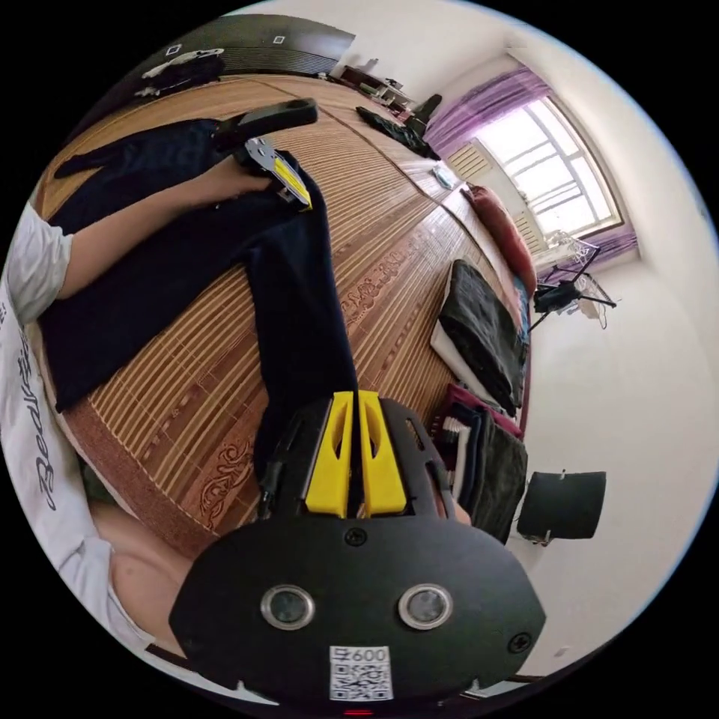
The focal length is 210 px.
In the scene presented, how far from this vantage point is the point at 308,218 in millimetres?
364

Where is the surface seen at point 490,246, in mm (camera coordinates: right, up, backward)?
(700, 653, -882)

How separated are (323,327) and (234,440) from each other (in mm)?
198

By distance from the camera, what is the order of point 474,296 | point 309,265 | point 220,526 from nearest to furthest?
point 220,526, point 309,265, point 474,296

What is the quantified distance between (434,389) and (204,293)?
47.7cm

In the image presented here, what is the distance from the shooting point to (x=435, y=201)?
0.66 m

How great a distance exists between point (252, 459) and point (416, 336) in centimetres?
37.5

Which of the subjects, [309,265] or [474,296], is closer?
[309,265]

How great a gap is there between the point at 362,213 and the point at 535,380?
11.519ft

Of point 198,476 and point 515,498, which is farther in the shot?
point 515,498

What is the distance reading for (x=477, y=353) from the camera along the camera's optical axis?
47.7 cm

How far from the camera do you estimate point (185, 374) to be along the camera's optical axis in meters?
0.23

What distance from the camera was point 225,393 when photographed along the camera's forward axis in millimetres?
244

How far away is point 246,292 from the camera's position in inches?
11.63

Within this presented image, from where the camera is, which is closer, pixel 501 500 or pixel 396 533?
pixel 396 533

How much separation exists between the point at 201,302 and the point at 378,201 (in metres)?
0.55

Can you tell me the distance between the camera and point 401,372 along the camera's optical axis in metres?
0.39

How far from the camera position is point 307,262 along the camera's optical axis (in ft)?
1.10

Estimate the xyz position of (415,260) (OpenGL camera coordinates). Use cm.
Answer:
(14.3, 27.5, -48.4)

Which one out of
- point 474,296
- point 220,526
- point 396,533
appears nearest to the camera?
point 396,533

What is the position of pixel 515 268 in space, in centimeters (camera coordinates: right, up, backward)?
(102.6, 65.4, -105.9)

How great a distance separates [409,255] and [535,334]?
12.331 ft

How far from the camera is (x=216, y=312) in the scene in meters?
0.27
